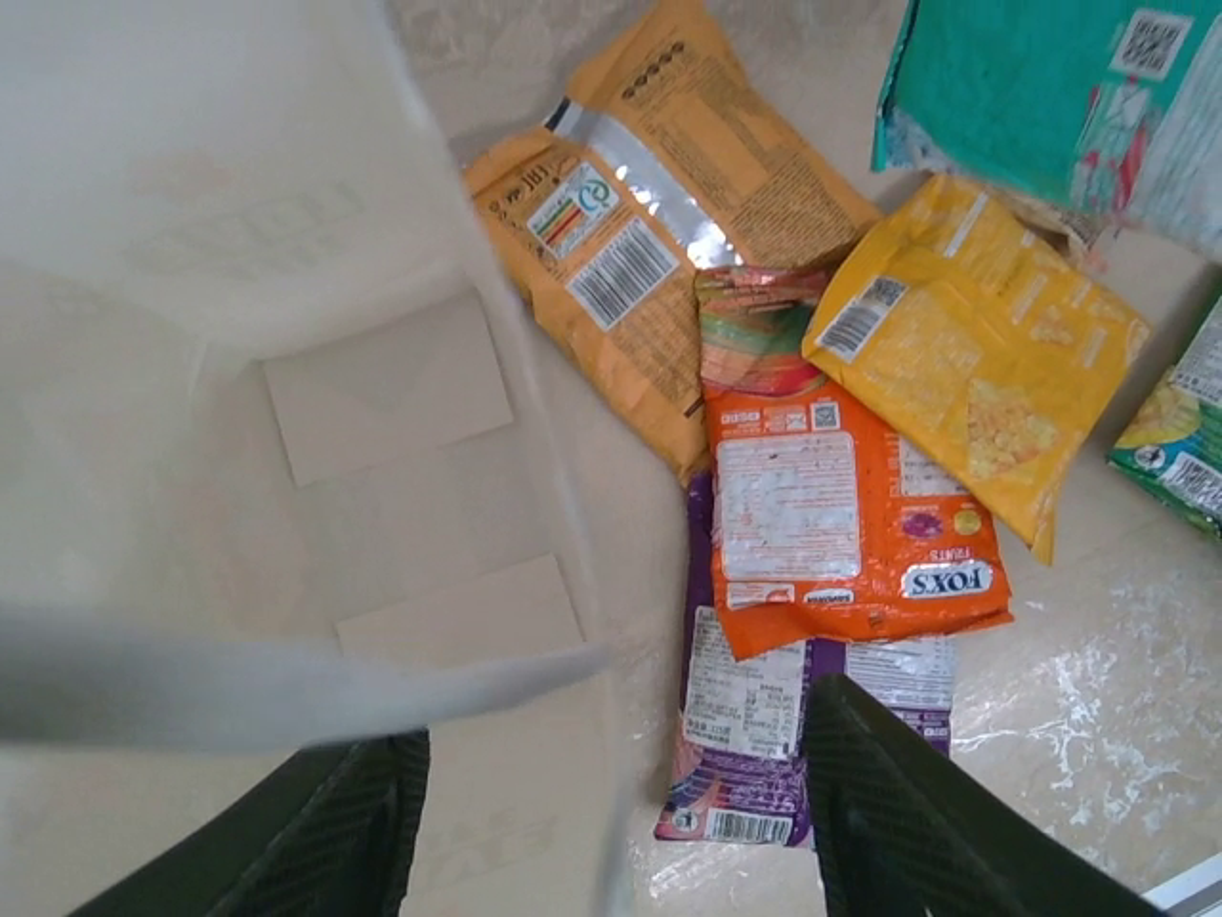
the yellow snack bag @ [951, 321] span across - 128 mm
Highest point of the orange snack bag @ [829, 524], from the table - 40 mm
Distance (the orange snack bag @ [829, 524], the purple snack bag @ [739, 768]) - 111 mm
